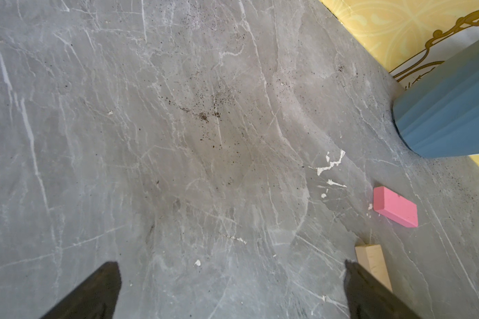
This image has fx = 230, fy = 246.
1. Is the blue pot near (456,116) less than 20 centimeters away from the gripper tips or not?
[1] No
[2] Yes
1
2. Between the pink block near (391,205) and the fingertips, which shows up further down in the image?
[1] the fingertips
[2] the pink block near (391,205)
1
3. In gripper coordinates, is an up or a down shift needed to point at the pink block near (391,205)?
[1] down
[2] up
1
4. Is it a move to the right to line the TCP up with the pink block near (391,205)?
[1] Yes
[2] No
1
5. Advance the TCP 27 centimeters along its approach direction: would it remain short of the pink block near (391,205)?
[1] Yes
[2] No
2
